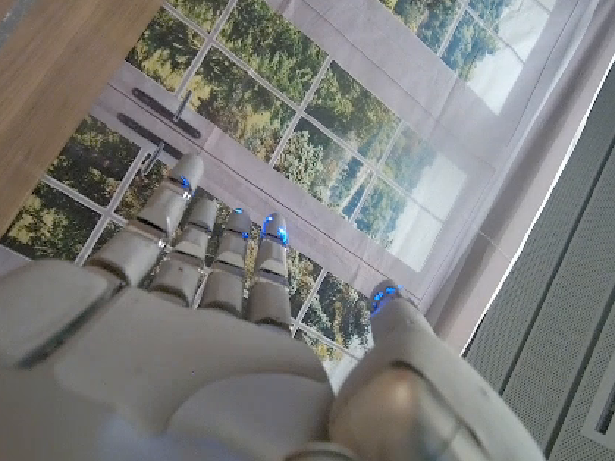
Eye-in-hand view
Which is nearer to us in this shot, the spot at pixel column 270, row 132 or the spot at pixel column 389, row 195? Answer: spot at pixel column 270, row 132
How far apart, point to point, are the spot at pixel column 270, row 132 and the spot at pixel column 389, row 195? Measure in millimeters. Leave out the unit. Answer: 280
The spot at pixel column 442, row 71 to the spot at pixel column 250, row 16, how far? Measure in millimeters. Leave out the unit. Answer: 424
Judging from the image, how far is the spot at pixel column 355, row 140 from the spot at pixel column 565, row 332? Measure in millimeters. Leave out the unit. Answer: 1162
